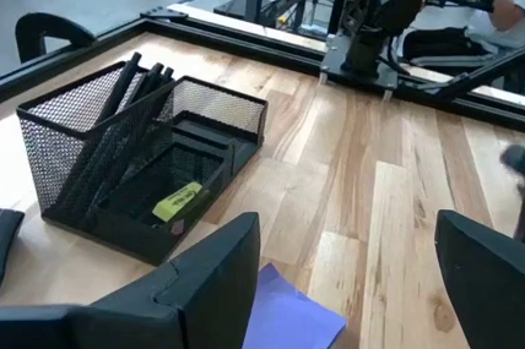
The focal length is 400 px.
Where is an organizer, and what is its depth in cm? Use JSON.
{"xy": [182, 138], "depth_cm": 36.5}
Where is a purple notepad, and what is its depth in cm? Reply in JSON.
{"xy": [293, 330], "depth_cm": 28.2}
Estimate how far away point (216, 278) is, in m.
0.071
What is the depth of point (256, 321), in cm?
28.4
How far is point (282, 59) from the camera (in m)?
0.656
